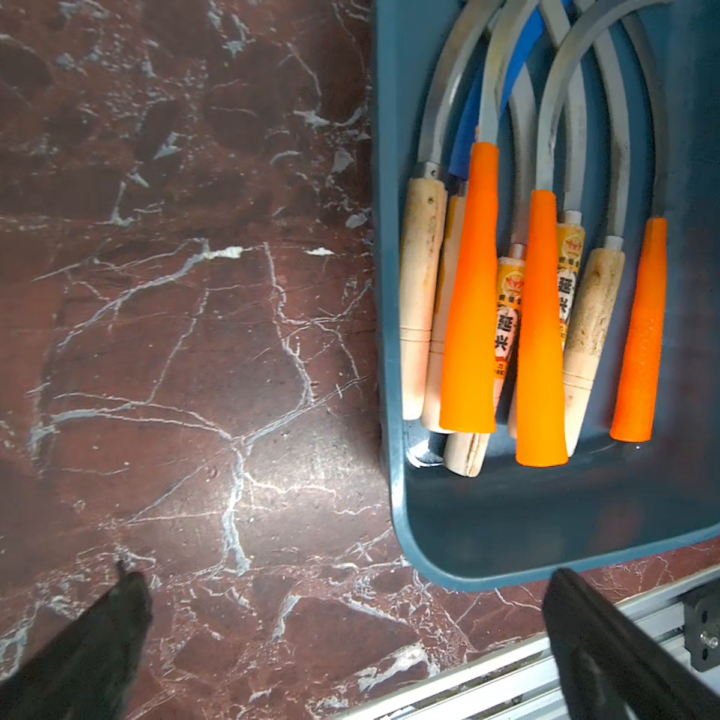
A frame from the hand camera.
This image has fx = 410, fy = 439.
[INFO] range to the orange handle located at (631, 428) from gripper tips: 27.2 centimetres.
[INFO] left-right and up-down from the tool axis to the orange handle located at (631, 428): 19.8 centimetres to the right / 8.0 centimetres down.
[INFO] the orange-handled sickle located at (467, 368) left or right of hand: Right.
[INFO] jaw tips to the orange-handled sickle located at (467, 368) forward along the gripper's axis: 12.1 centimetres.
